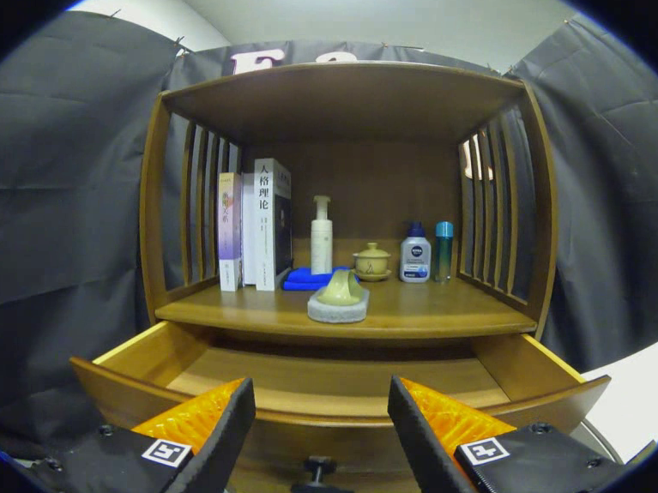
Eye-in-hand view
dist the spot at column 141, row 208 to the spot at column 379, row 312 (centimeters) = 37
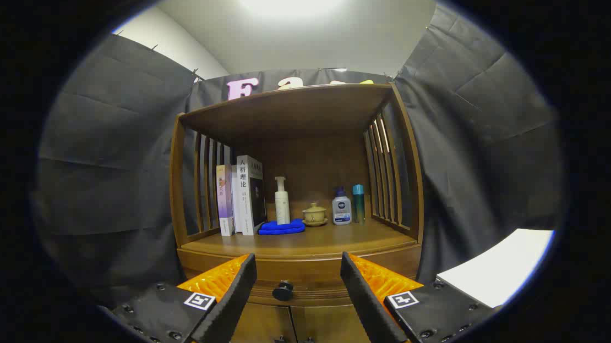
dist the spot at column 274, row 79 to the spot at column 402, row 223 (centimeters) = 146
